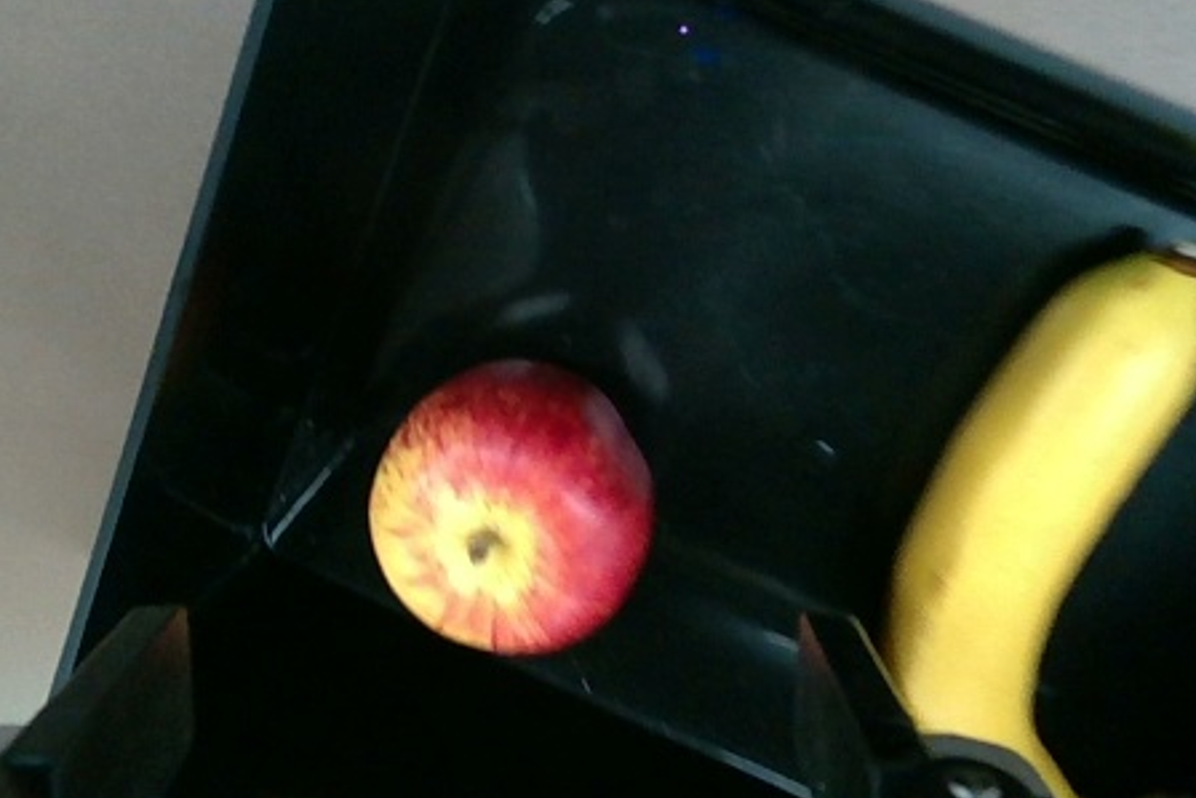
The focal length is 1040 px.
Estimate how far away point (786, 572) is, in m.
0.316
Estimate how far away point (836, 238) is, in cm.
28.9
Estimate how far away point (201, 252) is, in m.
0.214
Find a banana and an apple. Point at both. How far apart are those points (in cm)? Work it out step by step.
Banana: pixel (1098, 380), depth ~ 24.8 cm
Apple: pixel (511, 508), depth ~ 25.3 cm
Gap in the image plane ~ 14.5 cm
Depth gap = 25.3 - 24.8 = 0.5 cm
Total distance = sqrt(gap in the image plane**2 + depth gap**2) = sqrt(14.5**2 + 0.5**2) = 14.5 cm
